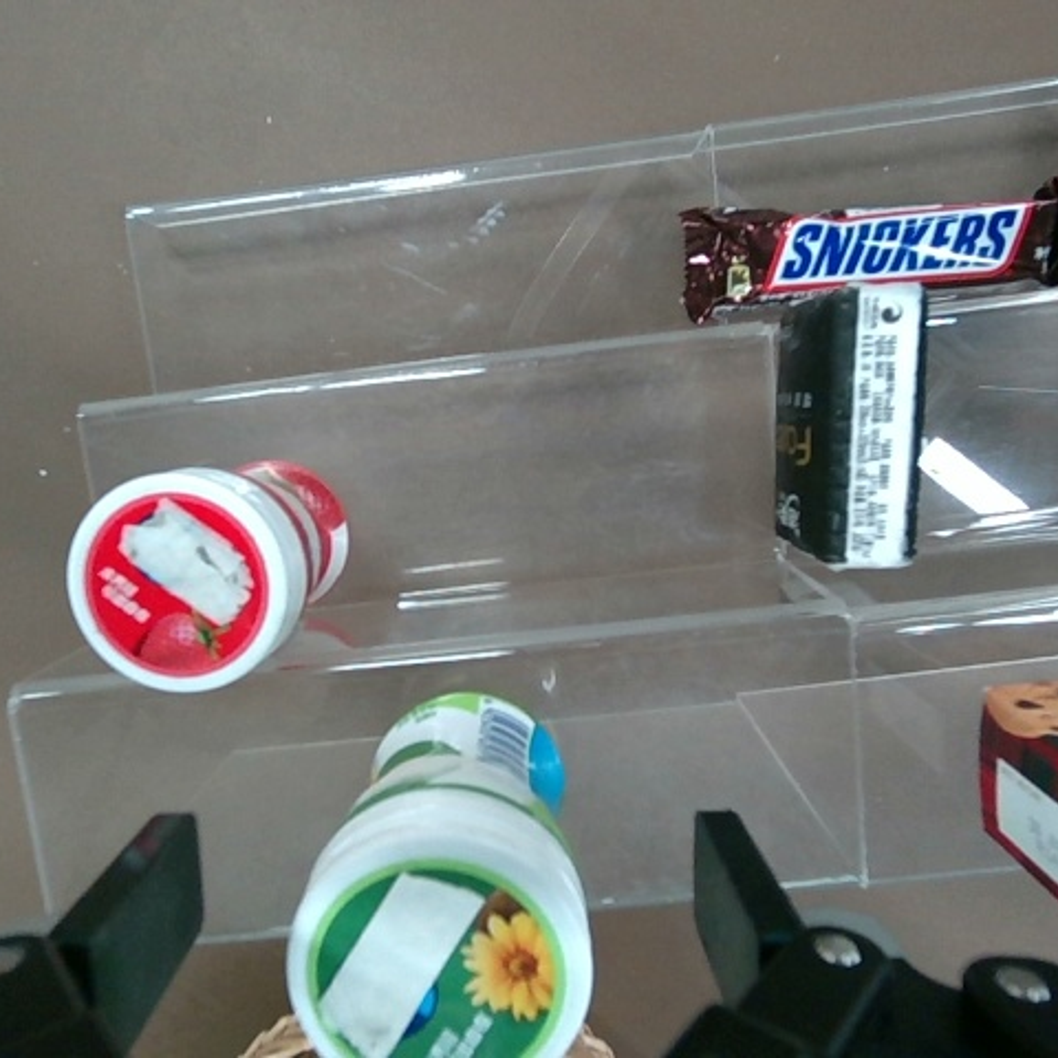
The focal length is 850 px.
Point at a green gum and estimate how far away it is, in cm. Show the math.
Location: (439, 924)
Edge pixels: (311, 875), (578, 875)
Apparent size = 578 − 311 = 267 px
Actual size ≈ 4.8 cm
Depth = focal length × actual size / apparent size = 850 × 4.8 / 267 = 15.3 cm
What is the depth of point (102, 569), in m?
0.203
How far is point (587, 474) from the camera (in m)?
0.315
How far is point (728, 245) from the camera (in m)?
0.320
